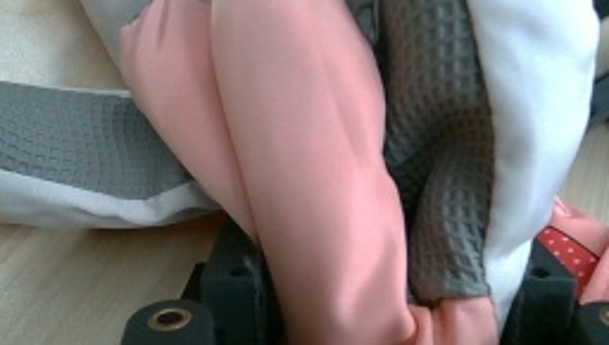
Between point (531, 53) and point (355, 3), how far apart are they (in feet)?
0.084

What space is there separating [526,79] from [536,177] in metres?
0.013

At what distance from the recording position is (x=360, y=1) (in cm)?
7.5

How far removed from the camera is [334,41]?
69 mm

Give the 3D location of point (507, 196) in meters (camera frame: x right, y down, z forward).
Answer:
(0.027, 0.003, 0.067)

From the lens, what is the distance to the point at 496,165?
66 millimetres

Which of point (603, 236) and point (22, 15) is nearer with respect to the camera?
point (603, 236)

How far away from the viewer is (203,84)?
7.8cm

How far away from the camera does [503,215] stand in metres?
0.067

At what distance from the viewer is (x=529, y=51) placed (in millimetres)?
62

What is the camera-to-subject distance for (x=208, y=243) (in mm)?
104

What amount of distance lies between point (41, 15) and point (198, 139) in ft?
0.236

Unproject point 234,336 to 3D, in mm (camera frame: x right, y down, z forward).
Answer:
(-10, 24, 73)

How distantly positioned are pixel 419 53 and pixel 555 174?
0.024m

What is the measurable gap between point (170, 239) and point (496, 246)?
74 millimetres

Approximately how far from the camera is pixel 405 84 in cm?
6.9

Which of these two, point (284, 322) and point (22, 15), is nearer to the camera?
point (284, 322)

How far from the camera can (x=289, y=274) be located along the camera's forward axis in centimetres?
7.3

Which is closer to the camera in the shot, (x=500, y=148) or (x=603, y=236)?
(x=500, y=148)

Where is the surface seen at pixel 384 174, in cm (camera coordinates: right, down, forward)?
(1.1, 0.0, 7.1)

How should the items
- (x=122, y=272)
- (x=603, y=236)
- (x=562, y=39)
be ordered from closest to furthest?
(x=562, y=39) < (x=603, y=236) < (x=122, y=272)

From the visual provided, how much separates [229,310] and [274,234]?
0.013 meters

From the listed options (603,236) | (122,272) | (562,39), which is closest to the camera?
(562,39)
